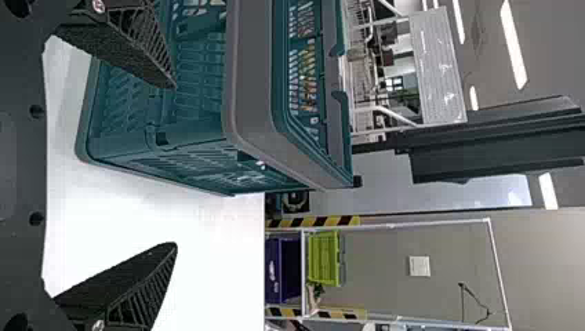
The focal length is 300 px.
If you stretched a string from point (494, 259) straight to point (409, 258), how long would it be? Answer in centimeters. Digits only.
49.5
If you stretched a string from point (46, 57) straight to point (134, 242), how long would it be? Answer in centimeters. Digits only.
22.9
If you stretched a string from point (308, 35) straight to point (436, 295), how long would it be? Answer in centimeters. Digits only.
190.2
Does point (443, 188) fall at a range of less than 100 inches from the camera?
Yes.
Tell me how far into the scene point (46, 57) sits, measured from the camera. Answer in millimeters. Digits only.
305
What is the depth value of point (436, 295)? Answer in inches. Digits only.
74.5
